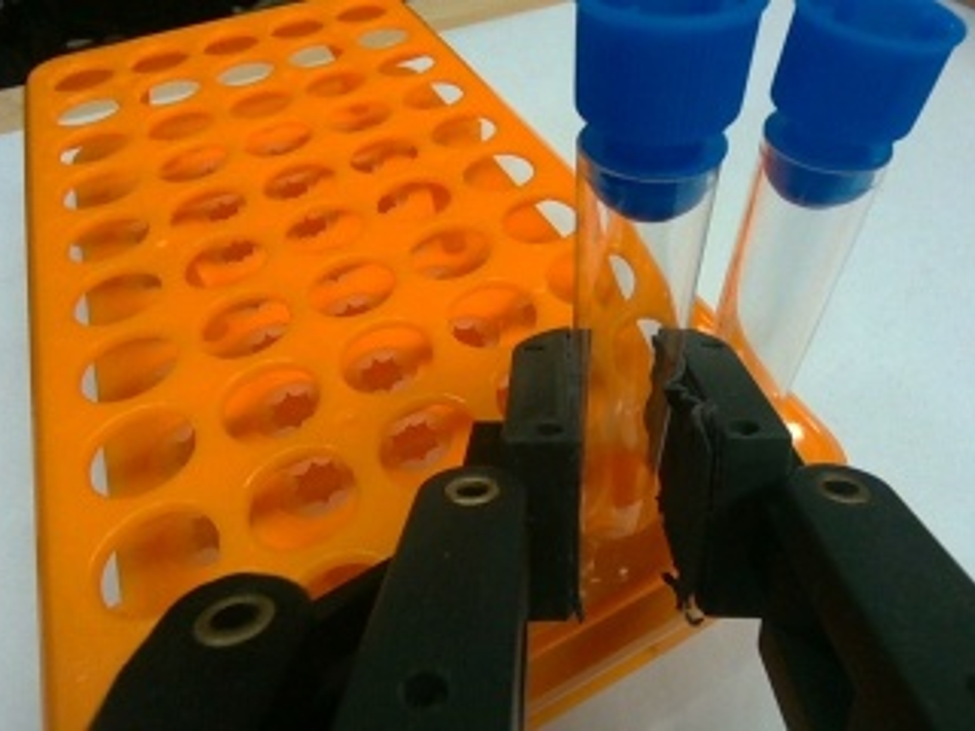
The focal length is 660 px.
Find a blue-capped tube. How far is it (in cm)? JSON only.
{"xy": [839, 98], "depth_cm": 7.1}
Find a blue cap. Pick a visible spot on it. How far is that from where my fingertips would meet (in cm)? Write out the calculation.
Where the fingertips would meet: at (611, 410), depth ≈ 11.4 cm
Blue cap: at (665, 50), depth ≈ 5.6 cm
Forward = object depth - fingertip depth = 5.6 - 11.4 = -5.8 cm
Right of the fingertips ≈ 0.0 cm
Down from the fingertips ≈ -3.4 cm
Distance = sqrt(forward^2 + right^2 + down^2) = sqrt((-5.8)^2 + 0.0^2 + (-3.4)^2) = 6.7 cm
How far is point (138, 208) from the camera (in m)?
0.161
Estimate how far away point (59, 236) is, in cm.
15.5
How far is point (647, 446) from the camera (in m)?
0.087
